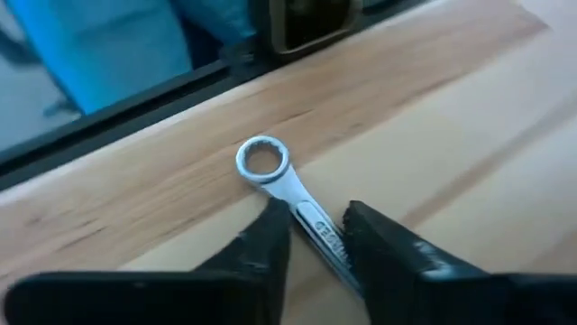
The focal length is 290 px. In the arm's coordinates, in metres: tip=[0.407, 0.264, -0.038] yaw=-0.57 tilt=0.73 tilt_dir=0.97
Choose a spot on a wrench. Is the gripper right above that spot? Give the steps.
Wrench: at (297, 195)
Spot straight below the gripper: (319, 213)
Gap right in the image ≈ -0.009 m
Gap up in the image ≈ 0.005 m
Image right, in the arm's axes = (cos(yaw), sin(yaw)) = (cos(-0.57), sin(-0.57)) = (0.842, -0.540)
Image up, in the arm's axes = (-sin(yaw), cos(yaw)) = (0.540, 0.842)
Move = gap right * image right + gap up * image up = -0.009 * (0.842, -0.540) + 0.005 * (0.540, 0.842) = (-0.005, 0.009) m
Goal = tip + move = (0.407, 0.264) + (-0.005, 0.009) = (0.402, 0.273) m
Length of the move = sqrt((-0.005)^2 + 0.009^2) = 0.010 m
Lined up (within 0.02 m)? 0.010 < 0.02, so yes
